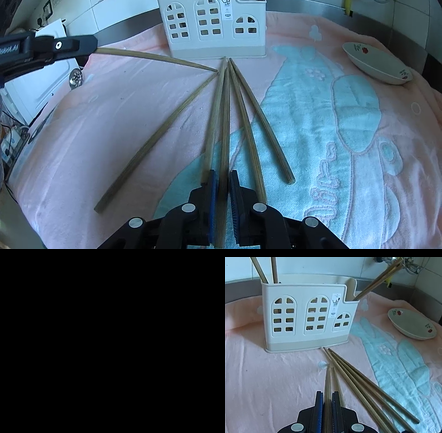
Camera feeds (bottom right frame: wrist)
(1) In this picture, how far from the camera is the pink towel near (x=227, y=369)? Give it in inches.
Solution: Approx. 9.5 in.
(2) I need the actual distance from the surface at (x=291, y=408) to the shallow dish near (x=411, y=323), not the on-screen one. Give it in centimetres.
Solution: Approx. 49.0 cm.
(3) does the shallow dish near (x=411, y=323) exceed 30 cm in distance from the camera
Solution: Yes.
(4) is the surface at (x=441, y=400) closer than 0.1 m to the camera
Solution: No.
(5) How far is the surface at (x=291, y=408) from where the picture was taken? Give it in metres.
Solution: Approx. 0.217 m.
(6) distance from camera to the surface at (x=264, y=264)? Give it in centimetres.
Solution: Approx. 32.7 cm.
